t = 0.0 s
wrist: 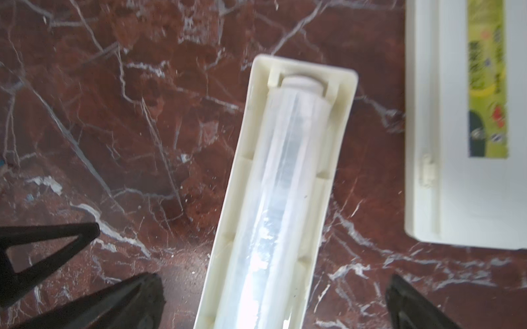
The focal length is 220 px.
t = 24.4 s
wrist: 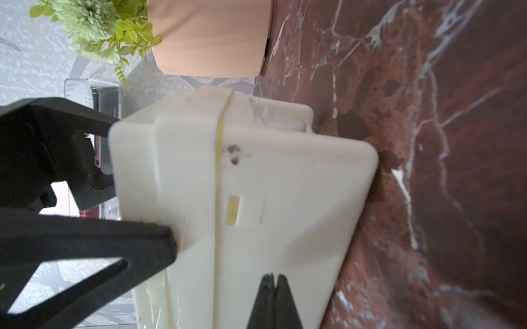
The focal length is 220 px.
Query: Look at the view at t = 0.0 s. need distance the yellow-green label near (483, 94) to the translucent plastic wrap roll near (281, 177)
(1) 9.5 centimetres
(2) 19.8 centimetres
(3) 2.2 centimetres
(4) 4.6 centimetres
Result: 2
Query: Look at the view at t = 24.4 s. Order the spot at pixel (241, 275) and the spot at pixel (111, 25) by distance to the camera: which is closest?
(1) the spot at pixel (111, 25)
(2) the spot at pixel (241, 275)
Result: 2
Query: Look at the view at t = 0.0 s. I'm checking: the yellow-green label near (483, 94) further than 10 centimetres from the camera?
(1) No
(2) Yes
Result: 2
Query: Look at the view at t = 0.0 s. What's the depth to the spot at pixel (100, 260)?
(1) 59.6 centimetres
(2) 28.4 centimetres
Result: 2
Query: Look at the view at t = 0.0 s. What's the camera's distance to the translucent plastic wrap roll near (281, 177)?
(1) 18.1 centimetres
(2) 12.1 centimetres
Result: 1
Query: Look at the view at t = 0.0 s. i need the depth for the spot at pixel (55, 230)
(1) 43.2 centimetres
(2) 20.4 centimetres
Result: 2
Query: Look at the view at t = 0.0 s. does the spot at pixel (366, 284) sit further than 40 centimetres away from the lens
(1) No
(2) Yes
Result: 1
